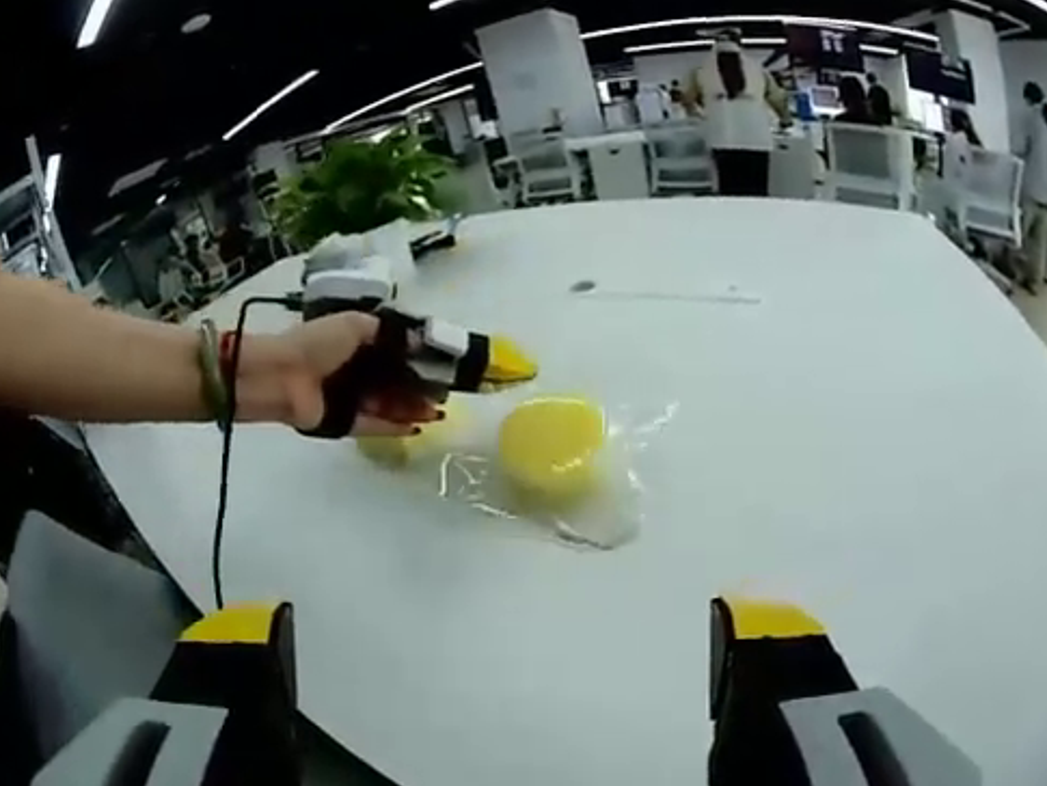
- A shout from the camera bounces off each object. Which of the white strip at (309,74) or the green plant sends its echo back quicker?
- The green plant
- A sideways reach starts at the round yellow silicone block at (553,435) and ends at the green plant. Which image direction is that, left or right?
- Left
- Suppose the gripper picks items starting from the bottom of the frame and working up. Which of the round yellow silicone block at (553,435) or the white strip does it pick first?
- The round yellow silicone block
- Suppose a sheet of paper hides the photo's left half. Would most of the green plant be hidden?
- Yes
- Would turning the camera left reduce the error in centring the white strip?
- Yes
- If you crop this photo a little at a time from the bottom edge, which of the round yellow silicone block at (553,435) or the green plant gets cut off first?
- The round yellow silicone block
